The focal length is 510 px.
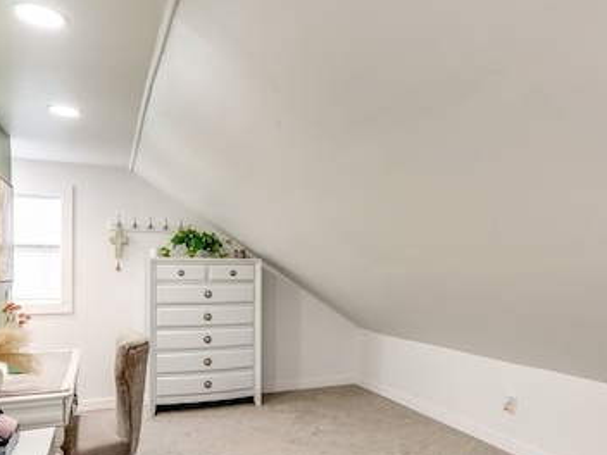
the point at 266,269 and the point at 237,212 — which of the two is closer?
the point at 237,212

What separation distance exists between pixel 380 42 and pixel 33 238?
4.11 metres

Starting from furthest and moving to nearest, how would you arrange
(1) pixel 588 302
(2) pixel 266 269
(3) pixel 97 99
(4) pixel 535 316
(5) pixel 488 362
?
(2) pixel 266 269 → (5) pixel 488 362 → (3) pixel 97 99 → (4) pixel 535 316 → (1) pixel 588 302

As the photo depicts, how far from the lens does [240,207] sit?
149 inches

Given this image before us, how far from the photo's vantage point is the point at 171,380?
171 inches

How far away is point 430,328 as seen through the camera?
12.2 ft

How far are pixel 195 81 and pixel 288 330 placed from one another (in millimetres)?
3354

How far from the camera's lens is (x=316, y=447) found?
3431 millimetres

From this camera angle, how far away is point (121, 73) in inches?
98.5

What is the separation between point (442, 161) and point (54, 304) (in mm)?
3973

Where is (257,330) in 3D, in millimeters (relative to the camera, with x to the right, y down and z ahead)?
(-408, 960, 4654)

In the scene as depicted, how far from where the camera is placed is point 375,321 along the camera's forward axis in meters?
4.61

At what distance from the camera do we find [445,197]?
1929 millimetres

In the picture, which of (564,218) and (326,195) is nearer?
(564,218)

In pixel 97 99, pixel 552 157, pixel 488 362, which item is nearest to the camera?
pixel 552 157

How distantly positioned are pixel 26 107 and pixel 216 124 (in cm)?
123

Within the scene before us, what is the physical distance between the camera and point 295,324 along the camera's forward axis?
5.24m

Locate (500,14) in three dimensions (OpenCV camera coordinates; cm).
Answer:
(43, -45, 111)

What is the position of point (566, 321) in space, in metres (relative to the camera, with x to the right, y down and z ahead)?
(1.26, 0.45, 2.28)

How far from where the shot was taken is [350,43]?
1.47 meters

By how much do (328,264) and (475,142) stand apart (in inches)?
89.6

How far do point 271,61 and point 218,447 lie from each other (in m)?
2.74
